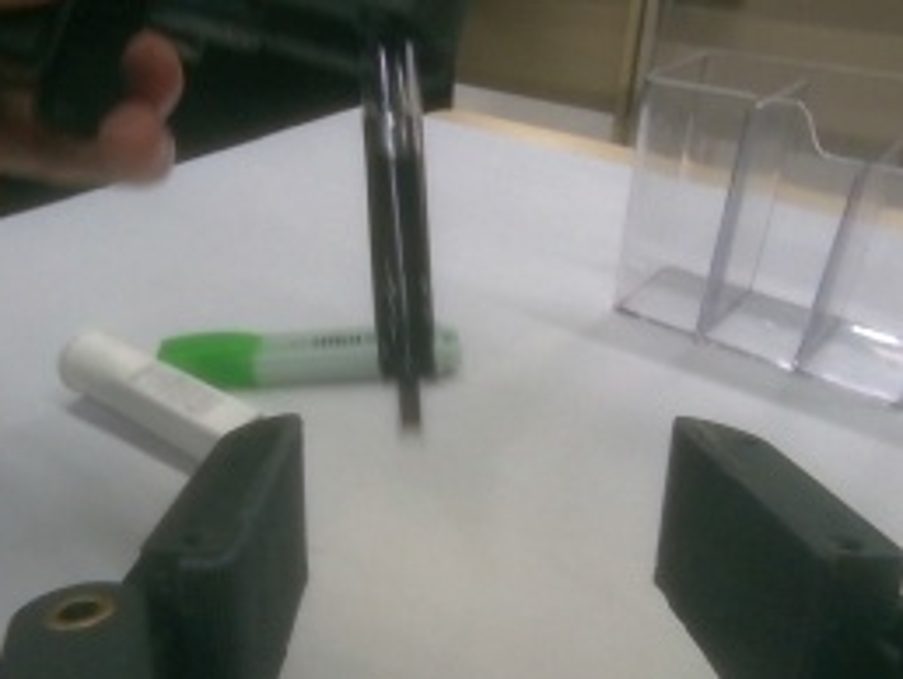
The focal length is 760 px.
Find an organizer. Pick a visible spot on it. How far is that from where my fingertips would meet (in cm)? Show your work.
Where the fingertips would meet: at (475, 464), depth ≈ 11.2 cm
Organizer: at (827, 176), depth ≈ 26.4 cm
Ahead = object depth − fingertip depth = 26.4 − 11.2 = 15.2 cm
Right of the fingertips ≈ 13.5 cm
Down from the fingertips ≈ -9.1 cm
Straight-line distance = √(ahead² + right² + down²) = √(15.2² + 13.5² + (-9.1)²) = 22.3 cm
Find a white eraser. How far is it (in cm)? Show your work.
Pixel: (113, 376)
Edge pixels: (140, 423), (168, 367)
Apparent span = √((168 − 140)² + (423 − 367)²) = 63 px
True span ≈ 2.2 cm
Distance = focal length × true span / apparent span = 760 × 2.2 / 63 = 26.5 cm
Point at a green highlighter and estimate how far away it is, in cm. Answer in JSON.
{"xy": [232, 358], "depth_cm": 30.2}
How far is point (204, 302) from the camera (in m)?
0.362
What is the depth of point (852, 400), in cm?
29.4
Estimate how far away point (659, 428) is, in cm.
28.1
